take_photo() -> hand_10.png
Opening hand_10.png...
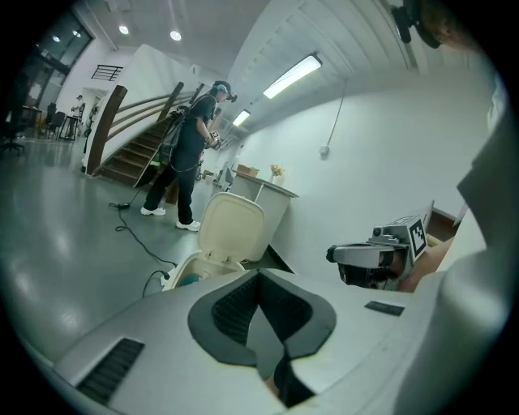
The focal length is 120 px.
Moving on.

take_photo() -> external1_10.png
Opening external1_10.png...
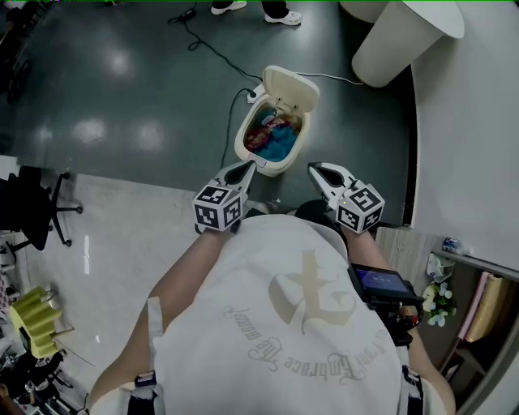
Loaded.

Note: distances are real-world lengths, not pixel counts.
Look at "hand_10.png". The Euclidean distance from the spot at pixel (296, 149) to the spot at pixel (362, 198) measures 1.19 m.
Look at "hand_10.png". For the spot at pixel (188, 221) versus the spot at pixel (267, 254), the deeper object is the spot at pixel (267, 254).
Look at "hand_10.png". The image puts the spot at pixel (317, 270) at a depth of 0.91 m.
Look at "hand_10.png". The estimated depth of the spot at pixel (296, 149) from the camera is 1.64 m.
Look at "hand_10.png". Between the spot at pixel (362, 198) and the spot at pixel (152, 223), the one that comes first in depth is the spot at pixel (362, 198).
